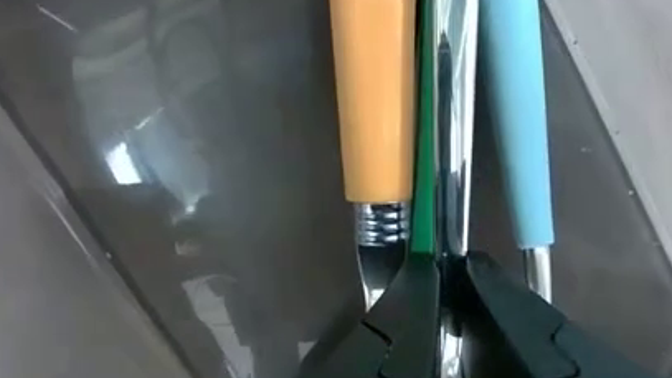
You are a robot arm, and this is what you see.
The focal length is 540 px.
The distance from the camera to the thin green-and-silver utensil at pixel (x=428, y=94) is 11 centimetres.
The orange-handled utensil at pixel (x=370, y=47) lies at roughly 10 centimetres from the camera.
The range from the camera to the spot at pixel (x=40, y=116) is 13 centimetres.
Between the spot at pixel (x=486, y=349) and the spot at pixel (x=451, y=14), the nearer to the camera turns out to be the spot at pixel (x=486, y=349).
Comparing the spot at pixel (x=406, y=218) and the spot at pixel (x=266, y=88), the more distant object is the spot at pixel (x=266, y=88).
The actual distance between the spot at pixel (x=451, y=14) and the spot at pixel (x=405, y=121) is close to 2 centimetres.
